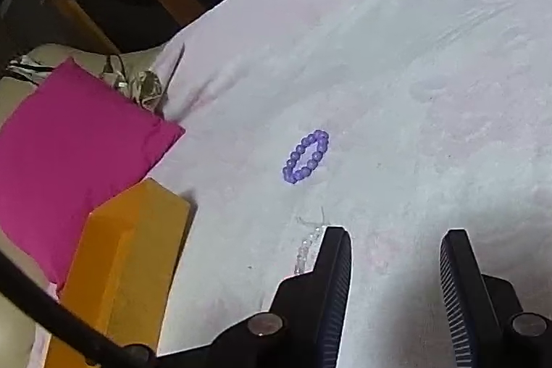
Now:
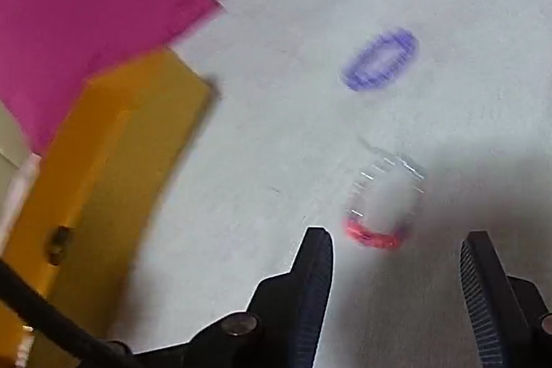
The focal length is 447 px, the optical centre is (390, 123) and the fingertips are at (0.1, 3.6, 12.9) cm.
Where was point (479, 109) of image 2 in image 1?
[372, 178]
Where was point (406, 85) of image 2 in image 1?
[324, 172]
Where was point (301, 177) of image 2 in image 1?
[264, 253]
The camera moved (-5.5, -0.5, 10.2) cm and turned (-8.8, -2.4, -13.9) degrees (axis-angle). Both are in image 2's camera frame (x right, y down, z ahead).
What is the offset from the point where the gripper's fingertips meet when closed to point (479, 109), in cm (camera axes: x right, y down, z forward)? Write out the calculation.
Same point in image 1: (372, 178)
Lens distortion: small
Corrected for the turn = (372, 178) rotated by (8.8, 2.4, 13.9) degrees = (386, 106)
Disparity in x = 386 - 479 = -93 px
Pixels from centre = 386 - 390 = -4 px
Depth = (focal length × move right - pixels from centre × move ahead) / disparity = (447 × (-5.5) - (-4) × 10.2) / (-93) = (-2458.5 - (-40.8)) / (-93) = -2417.7 / (-93) = 26.0 cm
Right of the camera = (x - centre x) × depth / focal length = (479 - 390) × 26.0 / 447 = 5.2 cm
Down from the camera = (y - centre y) × depth / focal length = (109 - 123) × 26.0 / 447 = -0.8 cm
Offset = (right, down, depth) - fingertips = (5.2, -0.8, 26.0) - (0.1, 3.6, 12.9) = (5.1, -4.4, 13.1) cm
Between the fingers? no
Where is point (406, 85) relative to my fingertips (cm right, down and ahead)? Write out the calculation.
Same point in image 1: (324, 172)
Lens distortion: small
Corrected for the turn = (324, 172) rotated by (8.8, 2.4, 13.9) degrees = (342, 89)
Disparity in x = 342 - 406 = -64 px
Pixels from centre = 342 - 390 = -48 px
Depth = (focal length × move right - pixels from centre × move ahead) / disparity = (447 × (-5.5) - (-48) × 10.2) / (-64) = (-2458.5 - (-489.6)) / (-64) = -1968.9 / (-64) = 30.8 cm
Right of the camera = (x - centre x) × depth / focal length = (406 - 390) × 30.8 / 447 = 1.1 cm
Down from the camera = (y - centre y) × depth / focal length = (85 - 123) × 30.8 / 447 = -2.6 cm
Offset = (right, down, depth) - fingertips = (1.1, -2.6, 30.8) - (0.1, 3.6, 12.9) = (1.0, -6.2, 17.9) cm
Between the fingers? no
